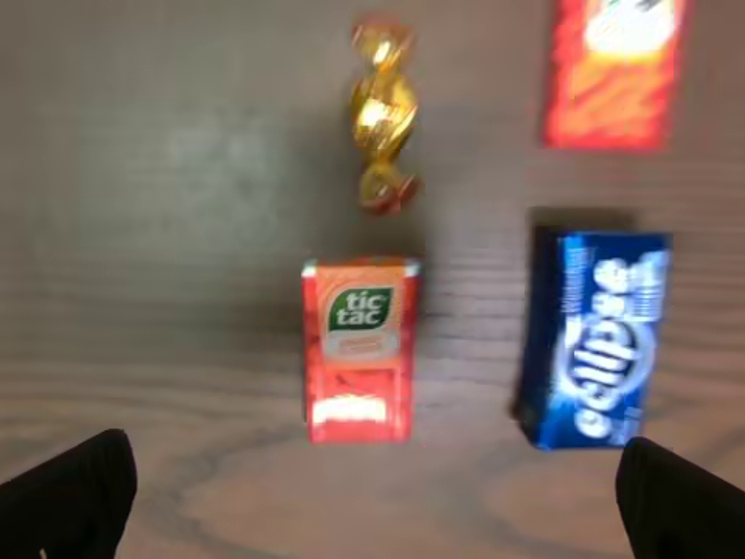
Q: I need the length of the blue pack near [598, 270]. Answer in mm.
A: 72
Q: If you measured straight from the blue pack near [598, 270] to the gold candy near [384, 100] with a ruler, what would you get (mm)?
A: 88
